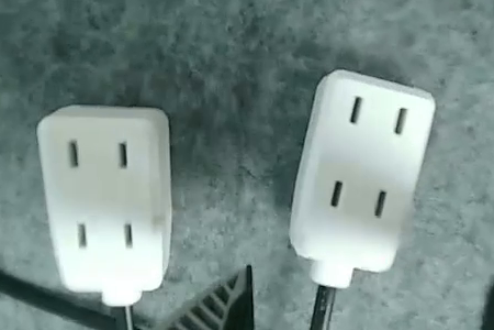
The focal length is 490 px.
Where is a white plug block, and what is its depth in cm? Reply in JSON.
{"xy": [104, 154], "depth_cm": 12.7}
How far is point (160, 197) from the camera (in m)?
0.134
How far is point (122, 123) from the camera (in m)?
0.126
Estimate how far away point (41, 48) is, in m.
0.135
